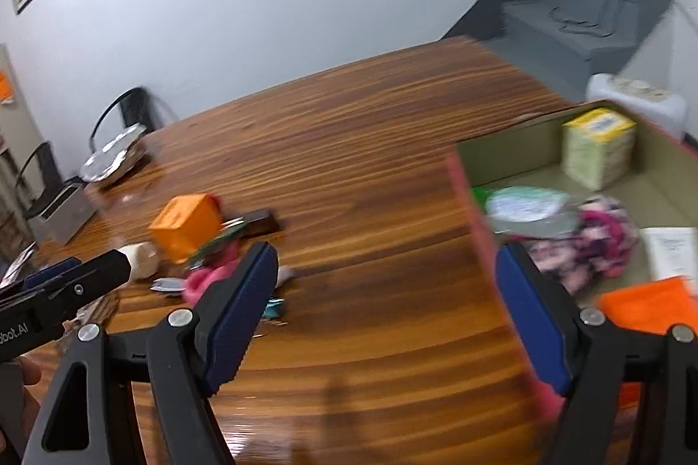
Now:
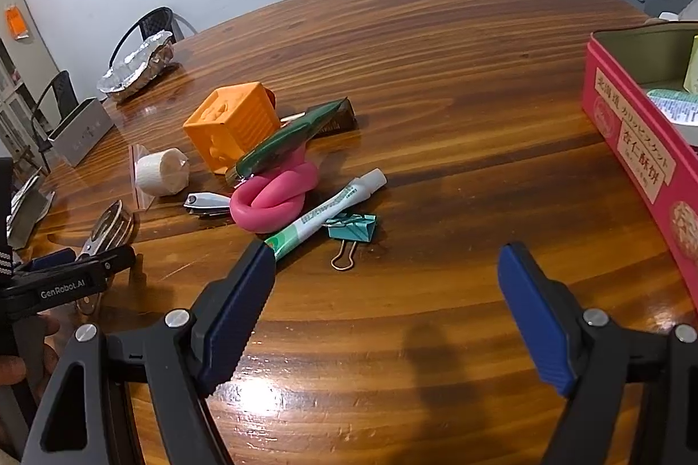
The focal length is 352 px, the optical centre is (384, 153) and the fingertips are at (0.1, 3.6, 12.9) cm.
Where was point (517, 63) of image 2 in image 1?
[415, 165]
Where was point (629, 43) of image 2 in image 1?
[500, 141]
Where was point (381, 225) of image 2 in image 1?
[286, 305]
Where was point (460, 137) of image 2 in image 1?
[356, 236]
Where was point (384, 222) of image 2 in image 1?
[288, 303]
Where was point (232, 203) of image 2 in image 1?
[185, 287]
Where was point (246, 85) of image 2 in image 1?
[196, 196]
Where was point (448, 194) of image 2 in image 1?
[334, 283]
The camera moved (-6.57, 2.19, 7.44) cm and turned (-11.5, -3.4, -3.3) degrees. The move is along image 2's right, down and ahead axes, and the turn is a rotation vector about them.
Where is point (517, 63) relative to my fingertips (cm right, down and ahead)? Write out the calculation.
Same point in image 1: (415, 165)
Lens distortion: too large to triangulate
Depth by eye ~ 29.8 cm
Right of the camera ~ 12.2 cm
Down from the camera ~ -8.3 cm
From the fingertips = (right, down, depth) - fingertips = (12.2, -8.3, 29.8) - (0.1, 3.6, 12.9) = (12.1, -11.9, 16.9) cm
Would closing now pinch that exact spot? no
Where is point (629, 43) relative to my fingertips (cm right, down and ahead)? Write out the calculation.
Same point in image 1: (500, 141)
Lens distortion: too large to triangulate
Depth by eye ~ 20.6 cm
Right of the camera ~ 18.3 cm
Down from the camera ~ -8.3 cm
From the fingertips = (right, down, depth) - fingertips = (18.3, -8.3, 20.6) - (0.1, 3.6, 12.9) = (18.2, -11.9, 7.7) cm
Would closing now pinch that exact spot? no
